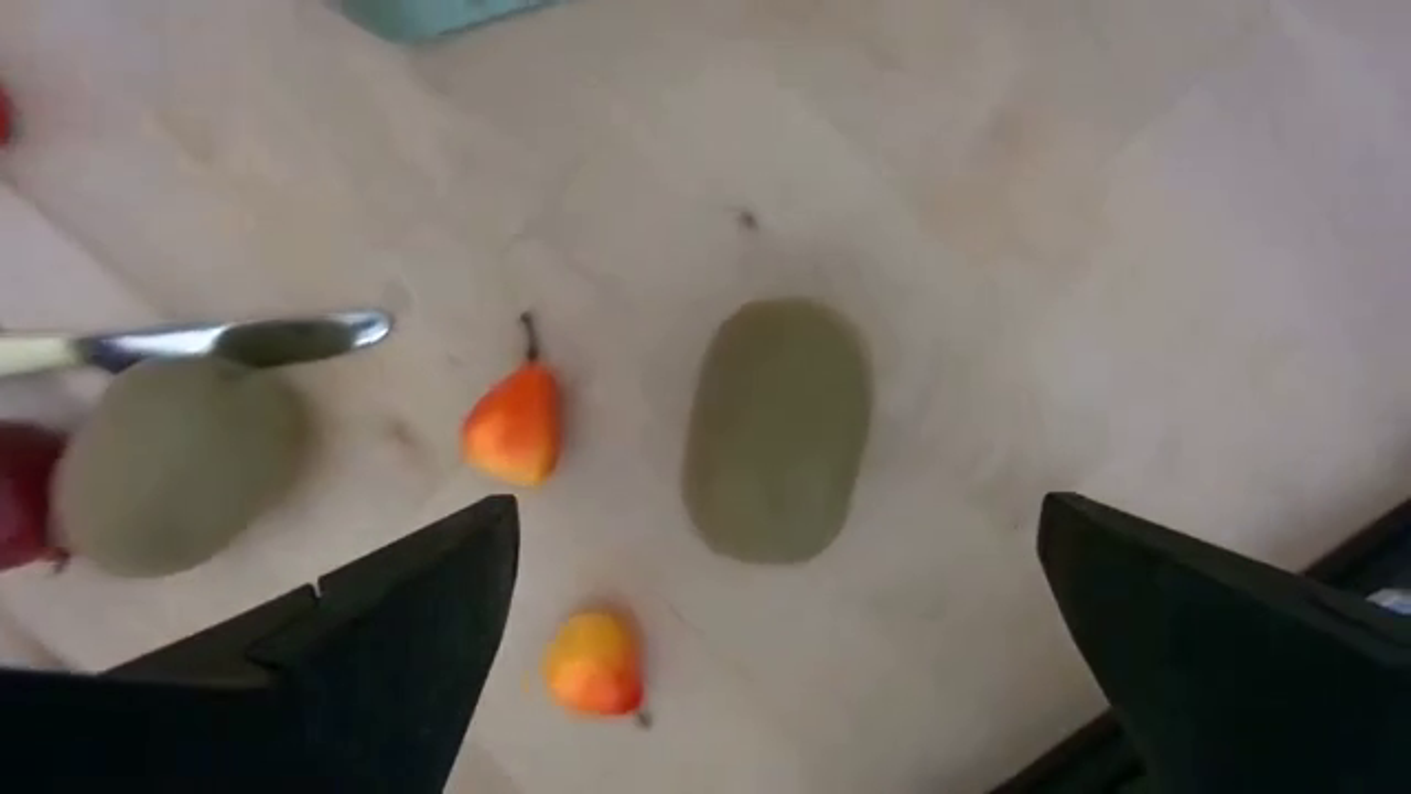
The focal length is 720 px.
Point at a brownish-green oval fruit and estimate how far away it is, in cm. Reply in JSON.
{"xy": [777, 428], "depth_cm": 17.2}
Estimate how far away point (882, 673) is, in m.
0.23
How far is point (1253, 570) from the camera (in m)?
0.08
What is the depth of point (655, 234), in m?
0.21
